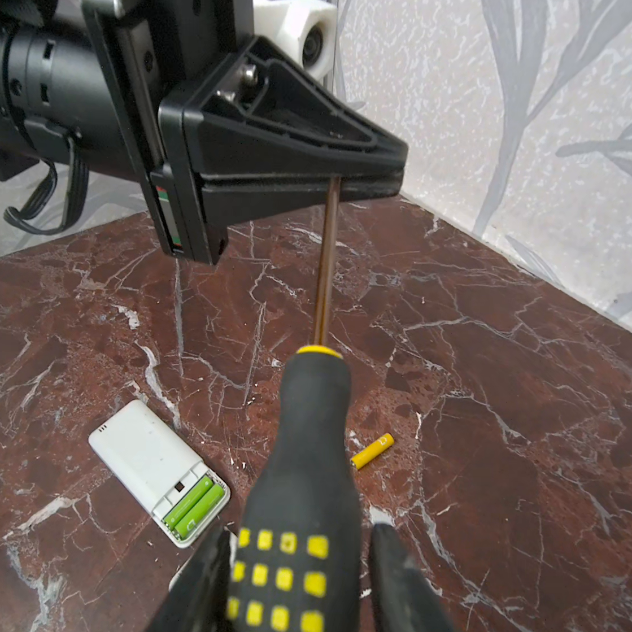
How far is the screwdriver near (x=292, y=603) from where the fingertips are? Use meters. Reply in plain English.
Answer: Straight-line range from the fingertips to the screwdriver near (x=292, y=603): 0.028 meters.
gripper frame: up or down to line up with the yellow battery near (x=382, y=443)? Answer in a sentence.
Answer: To aim directly at the yellow battery near (x=382, y=443), the end effector must shift, in its own frame, down.
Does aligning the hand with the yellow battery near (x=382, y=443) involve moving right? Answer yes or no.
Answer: Yes
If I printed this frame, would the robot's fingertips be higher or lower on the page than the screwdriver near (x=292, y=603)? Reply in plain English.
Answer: In the frame, the robot's fingertips appear higher than the screwdriver near (x=292, y=603).
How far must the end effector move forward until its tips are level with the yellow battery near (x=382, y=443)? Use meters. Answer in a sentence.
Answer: In the pointing direction, the distance still to close between the jaws and the yellow battery near (x=382, y=443) is 0.195 meters.
